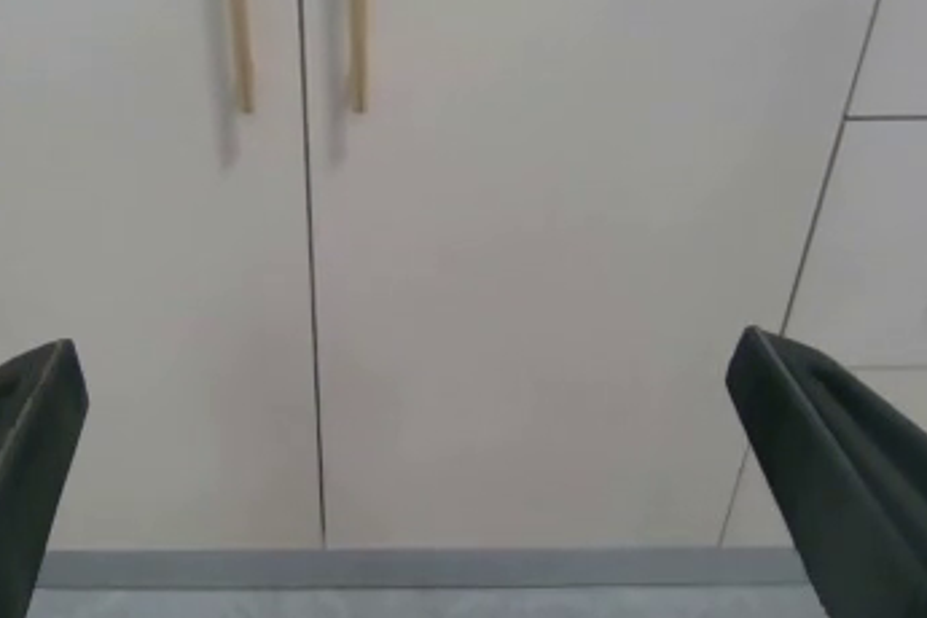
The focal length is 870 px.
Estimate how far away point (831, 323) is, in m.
0.748
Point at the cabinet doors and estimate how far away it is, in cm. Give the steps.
Location: (565, 232)
Endpoints: (315, 227), (807, 227)
Apparent size = 807 − 315 = 492 px
Real size ≈ 39.6 cm
Distance = focal length × real size / apparent size = 870 × 39.6 / 492 = 70.0 cm
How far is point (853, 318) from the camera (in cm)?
74.6
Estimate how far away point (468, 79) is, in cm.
62.7
